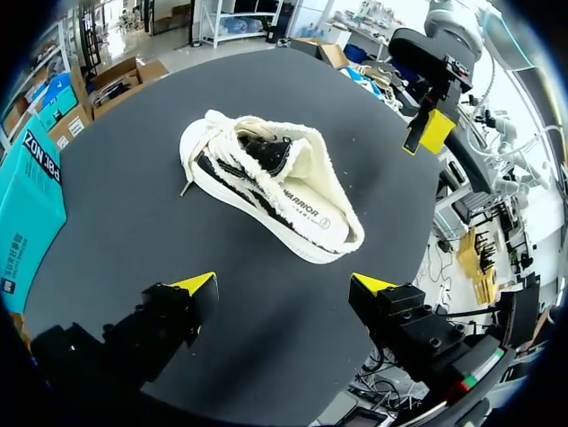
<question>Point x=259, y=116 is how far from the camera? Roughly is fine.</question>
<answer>31 centimetres</answer>
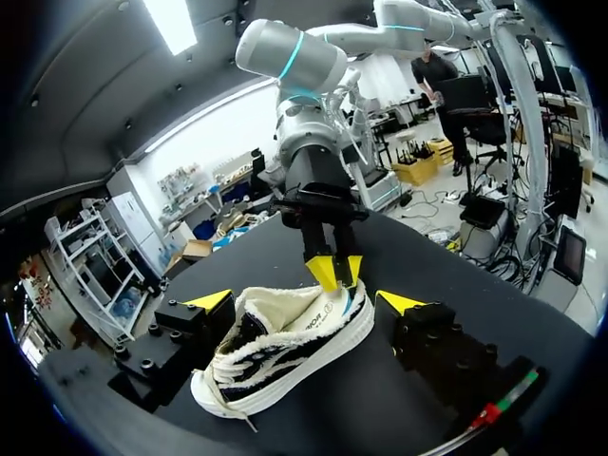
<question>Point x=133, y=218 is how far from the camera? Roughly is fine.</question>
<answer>291 centimetres</answer>
